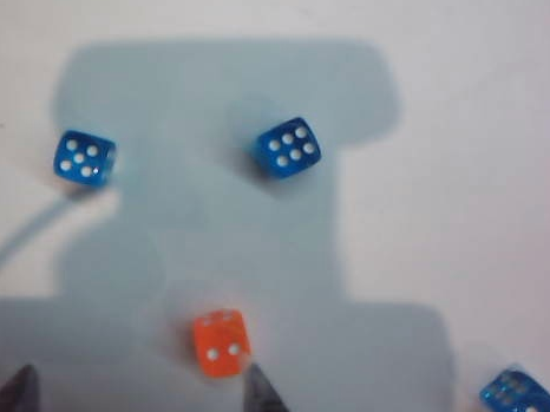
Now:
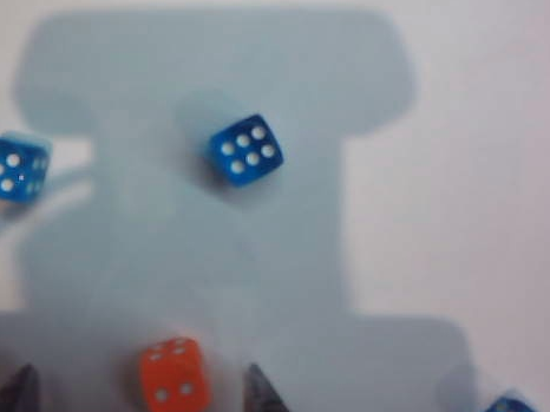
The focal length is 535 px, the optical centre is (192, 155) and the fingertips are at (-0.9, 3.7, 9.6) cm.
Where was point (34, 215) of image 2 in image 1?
[103, 200]
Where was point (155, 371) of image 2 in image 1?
[206, 334]
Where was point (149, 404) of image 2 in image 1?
[201, 360]
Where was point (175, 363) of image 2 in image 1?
[223, 328]
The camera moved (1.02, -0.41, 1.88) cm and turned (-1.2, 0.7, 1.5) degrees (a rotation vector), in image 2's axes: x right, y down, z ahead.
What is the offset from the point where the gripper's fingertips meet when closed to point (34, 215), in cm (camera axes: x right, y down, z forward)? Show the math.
Match in image 1: (103, 200)
Lens distortion: small
Corrected for the turn = (103, 200) rotated by (1.2, -0.7, -1.5) degrees = (97, 191)
Parallax in x = 97 - 34 = 63 px
Pixels from centre = 97 - 192 = -95 px
Depth = (focal length · move right - pixels from centre · move ahead) / parallax = (535 · 1.02 - (-95) · 1.88) / 63 = (545.7 - (-178.6)) / 63 = 724.3 / 63 = 11.5 cm
Right of the camera = (x - centre x) · depth / focal length = (34 - 192) · 11.5 / 535 = -3.4 cm
Down from the camera = (y - centre y) · depth / focal length = (215 - 155) · 11.5 / 535 = 1.3 cm
From the fingertips = (right, down, depth) - fingertips = (-3.4, 1.3, 11.5) - (-0.9, 3.7, 9.6) = (-2.5, -2.4, 1.9) cm
Between the fingers? no
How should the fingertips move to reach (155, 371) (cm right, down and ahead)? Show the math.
Match in image 1: (206, 334)
Lens distortion: small
Corrected for the turn = (206, 334) rotated by (1.2, -0.7, -1.5) degrees = (204, 321)
Parallax in y = 321 - 371 = -50 px
Pixels from centre = 321 - 155 = 166 px
Depth = (focal length · move down - pixels from centre · move ahead) / parallax = (535 · (-0.41) - 166 · 1.88) / (-50) = (-219.35 - 312.08) / (-50) = -531.43 / (-50) = 10.6 cm
Right of the camera = (x - centre x) · depth / focal length = (155 - 192) · 10.6 / 535 = -0.7 cm
Down from the camera = (y - centre y) · depth / focal length = (371 - 155) · 10.6 / 535 = 4.3 cm
From the fingertips = (right, down, depth) - fingertips = (-0.7, 4.3, 10.6) - (-0.9, 3.7, 9.6) = (0.2, 0.6, 1.0) cm
Between the fingers? maybe
